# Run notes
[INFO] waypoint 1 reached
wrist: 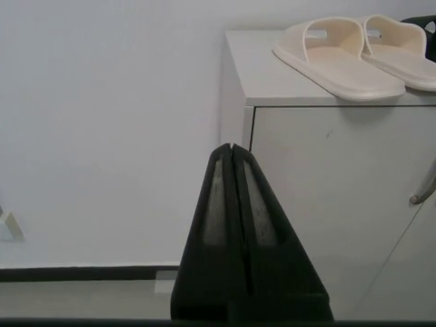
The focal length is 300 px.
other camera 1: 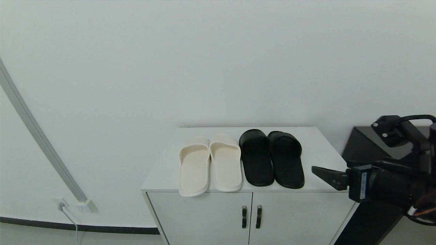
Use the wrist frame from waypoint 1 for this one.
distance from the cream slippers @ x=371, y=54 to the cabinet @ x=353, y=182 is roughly 13.0 cm
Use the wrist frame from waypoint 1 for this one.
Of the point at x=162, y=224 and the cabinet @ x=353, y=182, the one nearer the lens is the cabinet @ x=353, y=182.
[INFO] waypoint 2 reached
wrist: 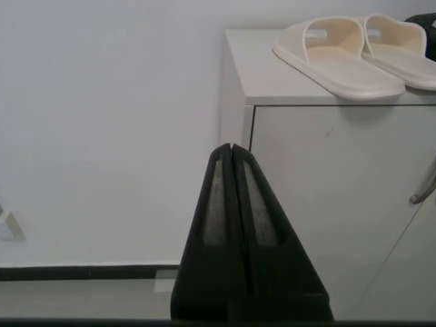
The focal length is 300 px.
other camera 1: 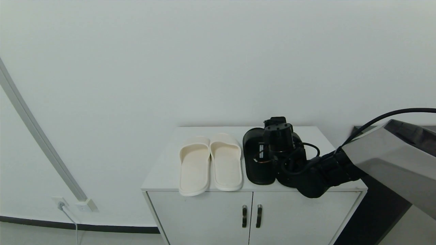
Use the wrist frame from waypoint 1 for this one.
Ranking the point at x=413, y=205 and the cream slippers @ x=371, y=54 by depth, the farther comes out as the point at x=413, y=205.
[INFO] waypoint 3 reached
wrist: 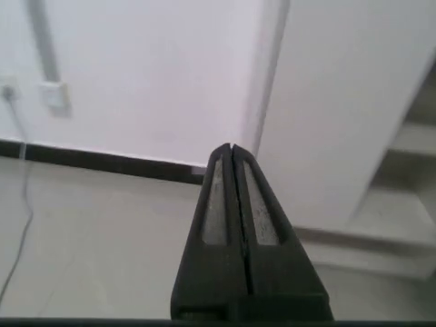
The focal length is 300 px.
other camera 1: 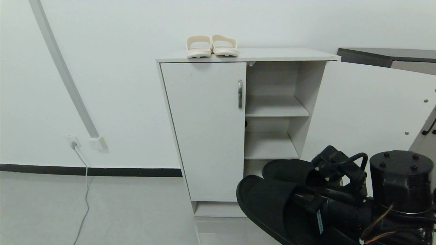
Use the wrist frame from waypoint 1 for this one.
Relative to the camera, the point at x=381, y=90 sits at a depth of 23.0 cm.
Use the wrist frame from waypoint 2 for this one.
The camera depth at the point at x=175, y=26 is 43.6 cm.
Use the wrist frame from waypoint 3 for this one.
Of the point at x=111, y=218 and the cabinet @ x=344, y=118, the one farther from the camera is the point at x=111, y=218.
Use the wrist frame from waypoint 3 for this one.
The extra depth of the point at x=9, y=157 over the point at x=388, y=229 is 20.9 cm.
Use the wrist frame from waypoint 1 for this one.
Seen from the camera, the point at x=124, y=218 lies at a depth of 64.5 cm.
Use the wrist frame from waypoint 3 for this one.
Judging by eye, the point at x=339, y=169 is 52.4 cm from the camera.
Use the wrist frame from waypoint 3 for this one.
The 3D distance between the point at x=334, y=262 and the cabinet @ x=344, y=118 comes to 38.8 cm.
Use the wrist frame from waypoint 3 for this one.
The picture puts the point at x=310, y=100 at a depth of 45.2 cm.
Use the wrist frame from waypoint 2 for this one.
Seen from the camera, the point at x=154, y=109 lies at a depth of 50.4 cm.
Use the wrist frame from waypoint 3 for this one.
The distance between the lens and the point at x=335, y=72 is 42.6 cm.
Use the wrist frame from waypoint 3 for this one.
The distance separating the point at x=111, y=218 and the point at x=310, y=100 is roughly 53.0 cm.
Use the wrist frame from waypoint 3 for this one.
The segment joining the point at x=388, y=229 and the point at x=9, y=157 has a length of 97.1 cm.
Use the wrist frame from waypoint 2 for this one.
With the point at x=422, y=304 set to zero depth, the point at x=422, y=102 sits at -23.6 cm.
